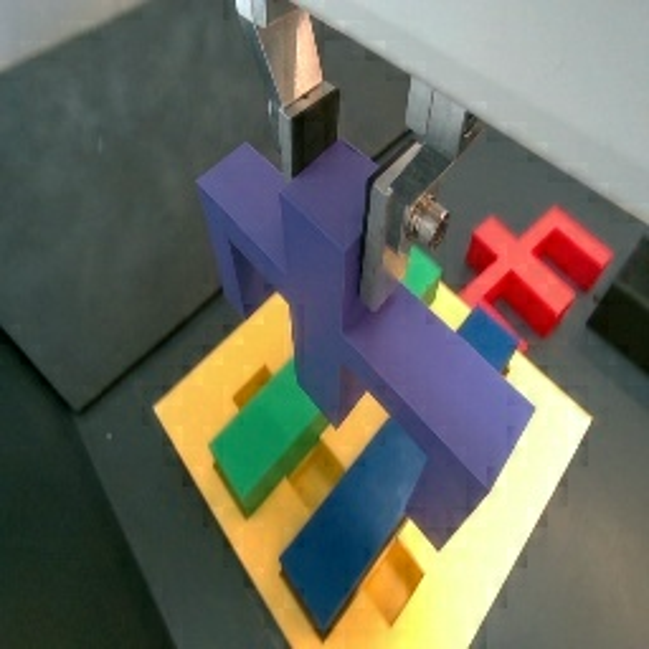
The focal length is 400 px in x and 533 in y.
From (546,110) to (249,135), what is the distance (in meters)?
0.389

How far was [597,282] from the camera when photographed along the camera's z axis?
1.346 ft

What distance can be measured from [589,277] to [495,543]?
25.8 centimetres

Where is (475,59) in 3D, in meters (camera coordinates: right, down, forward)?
(0.026, -0.033, 0.066)

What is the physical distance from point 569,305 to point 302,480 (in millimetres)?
278

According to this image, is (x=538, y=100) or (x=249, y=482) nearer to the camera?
(x=538, y=100)

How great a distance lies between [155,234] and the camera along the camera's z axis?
1.229 ft

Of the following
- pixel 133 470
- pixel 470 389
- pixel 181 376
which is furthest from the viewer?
pixel 181 376

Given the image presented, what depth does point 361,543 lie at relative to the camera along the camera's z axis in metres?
0.226

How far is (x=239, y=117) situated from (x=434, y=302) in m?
0.243

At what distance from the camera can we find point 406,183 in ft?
0.364

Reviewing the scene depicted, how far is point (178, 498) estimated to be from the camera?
0.322 m

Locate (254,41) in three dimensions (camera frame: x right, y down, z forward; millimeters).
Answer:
(-19, -66, 121)

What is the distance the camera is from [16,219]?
1.056 feet

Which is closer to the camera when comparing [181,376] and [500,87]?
[500,87]

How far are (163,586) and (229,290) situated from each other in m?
0.183

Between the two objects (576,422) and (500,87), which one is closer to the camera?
(500,87)

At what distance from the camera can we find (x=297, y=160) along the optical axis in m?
0.138

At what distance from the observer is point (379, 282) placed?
129 millimetres

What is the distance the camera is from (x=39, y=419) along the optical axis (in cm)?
30.6

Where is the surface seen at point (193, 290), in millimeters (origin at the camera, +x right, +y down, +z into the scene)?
(-122, -28, 395)

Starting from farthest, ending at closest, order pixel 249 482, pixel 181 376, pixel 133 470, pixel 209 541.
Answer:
pixel 181 376, pixel 133 470, pixel 209 541, pixel 249 482

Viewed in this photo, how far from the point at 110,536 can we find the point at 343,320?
25.2cm
